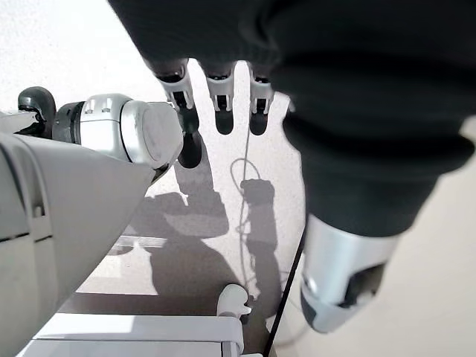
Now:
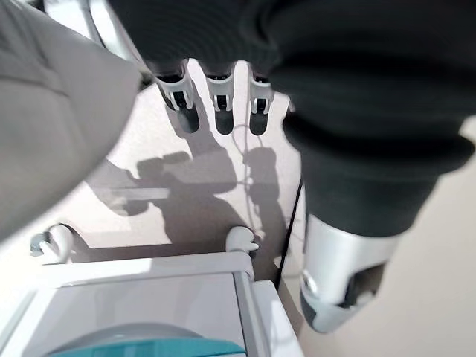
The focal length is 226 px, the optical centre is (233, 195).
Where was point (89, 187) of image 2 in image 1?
hidden
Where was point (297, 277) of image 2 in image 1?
[289, 348]
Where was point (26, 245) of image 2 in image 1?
hidden
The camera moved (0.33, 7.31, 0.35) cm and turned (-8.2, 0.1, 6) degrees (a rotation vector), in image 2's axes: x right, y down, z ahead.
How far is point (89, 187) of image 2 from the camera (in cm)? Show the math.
Same point in image 1: hidden, so can't triangulate
Depth by eye ≈ 67.5 cm
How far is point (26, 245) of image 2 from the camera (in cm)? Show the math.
Same point in image 1: hidden, so can't triangulate
Depth by eye ≈ 69.6 cm
